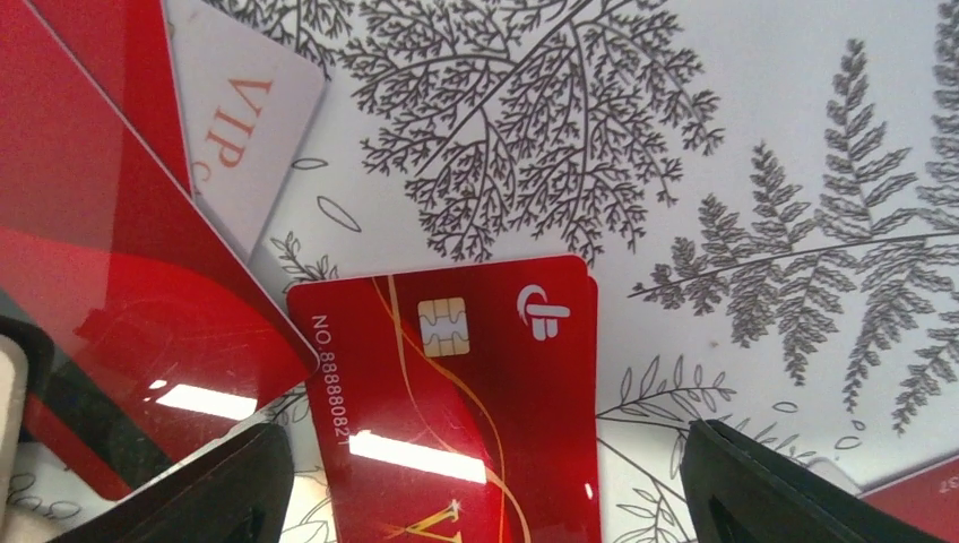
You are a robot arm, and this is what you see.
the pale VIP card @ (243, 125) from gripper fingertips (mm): 73
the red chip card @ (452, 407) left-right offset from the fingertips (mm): left: 8
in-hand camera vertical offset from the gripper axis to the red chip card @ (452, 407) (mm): up: 8
